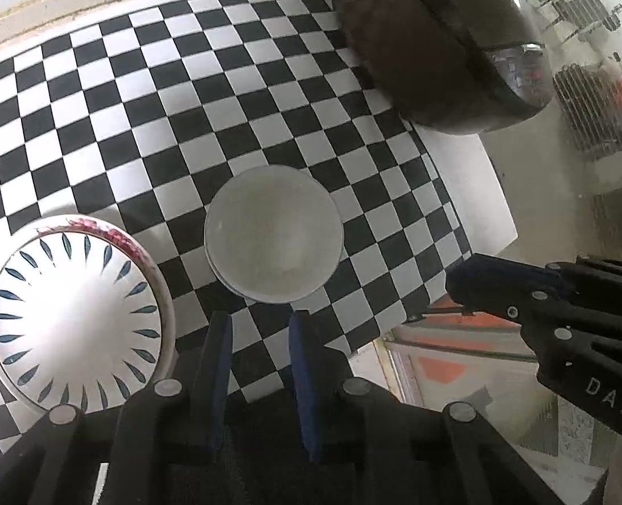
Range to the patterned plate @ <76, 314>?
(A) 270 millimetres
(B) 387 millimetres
(A)
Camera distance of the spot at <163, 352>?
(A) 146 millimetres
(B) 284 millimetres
(B)
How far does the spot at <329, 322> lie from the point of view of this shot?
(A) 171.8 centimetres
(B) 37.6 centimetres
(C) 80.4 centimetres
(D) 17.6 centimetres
(B)
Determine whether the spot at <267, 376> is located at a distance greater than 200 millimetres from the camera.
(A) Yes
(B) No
(A)
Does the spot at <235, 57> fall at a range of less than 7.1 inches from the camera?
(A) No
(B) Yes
(A)
